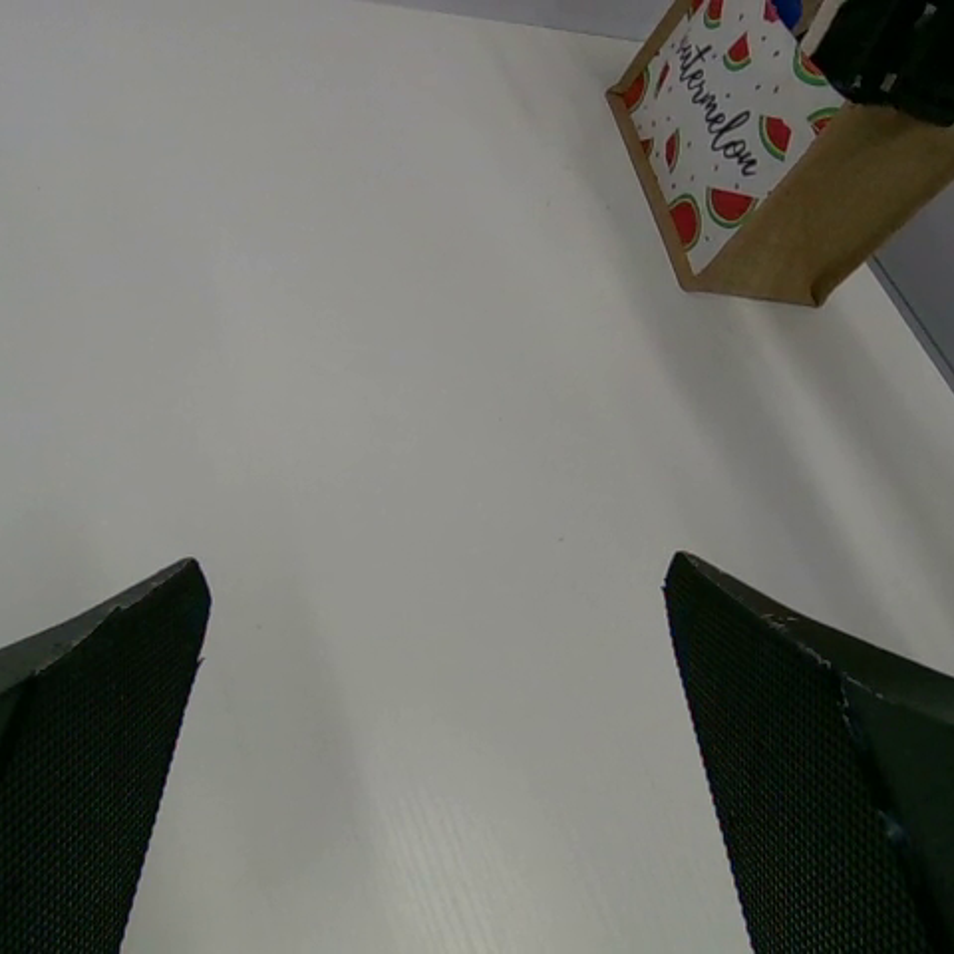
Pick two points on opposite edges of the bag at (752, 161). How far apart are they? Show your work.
Actual size ≈ 24.5 cm
Opposite edges: (623, 80), (882, 242)
Apparent size = sqrt((882 - 623)^2 + (242 - 80)^2) = 305 px
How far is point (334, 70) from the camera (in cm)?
53.7
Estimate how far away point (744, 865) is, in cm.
11.1
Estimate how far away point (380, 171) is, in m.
0.504
